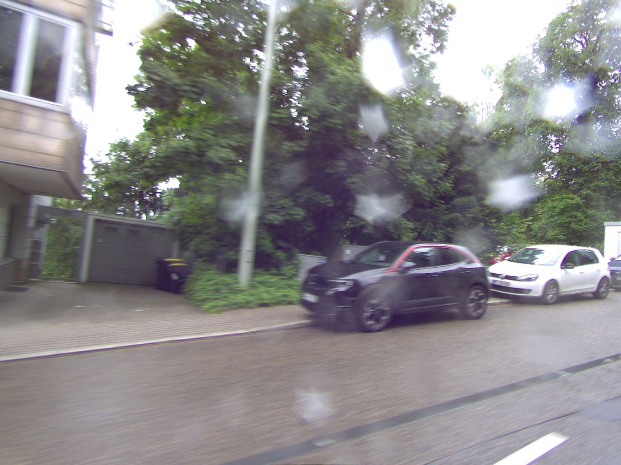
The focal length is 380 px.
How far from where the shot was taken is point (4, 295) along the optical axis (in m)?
9.01

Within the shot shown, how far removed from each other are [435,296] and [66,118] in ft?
24.6

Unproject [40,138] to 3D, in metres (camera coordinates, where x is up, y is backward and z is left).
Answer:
(1.58, -6.80, 4.74)

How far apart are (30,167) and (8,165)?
47cm

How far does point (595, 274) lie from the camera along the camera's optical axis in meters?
11.0

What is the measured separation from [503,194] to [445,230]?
245cm

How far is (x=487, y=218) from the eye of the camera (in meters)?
13.2

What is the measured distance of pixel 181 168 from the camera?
11.2 meters

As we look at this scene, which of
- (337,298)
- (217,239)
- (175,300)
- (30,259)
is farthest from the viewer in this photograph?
(30,259)

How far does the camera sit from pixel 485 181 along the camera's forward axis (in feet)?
43.3

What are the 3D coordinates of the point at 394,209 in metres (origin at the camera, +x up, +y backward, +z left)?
(0.70, -11.82, -2.61)

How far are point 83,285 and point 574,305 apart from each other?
13699mm

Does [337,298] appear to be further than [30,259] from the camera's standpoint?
No

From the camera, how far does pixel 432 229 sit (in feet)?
43.9

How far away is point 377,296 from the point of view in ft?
21.7

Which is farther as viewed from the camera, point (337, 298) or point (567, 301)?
point (567, 301)

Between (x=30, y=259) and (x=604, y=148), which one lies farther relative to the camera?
(x=604, y=148)

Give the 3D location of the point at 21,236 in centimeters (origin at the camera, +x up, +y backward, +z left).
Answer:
(-12, -1127, 841)

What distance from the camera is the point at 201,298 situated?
31.2 feet

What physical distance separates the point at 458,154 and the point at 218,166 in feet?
28.2

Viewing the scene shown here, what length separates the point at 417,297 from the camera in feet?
23.2

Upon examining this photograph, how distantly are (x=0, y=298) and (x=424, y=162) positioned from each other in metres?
12.6

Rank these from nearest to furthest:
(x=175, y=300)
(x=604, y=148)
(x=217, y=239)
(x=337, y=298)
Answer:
(x=337, y=298) < (x=175, y=300) < (x=217, y=239) < (x=604, y=148)
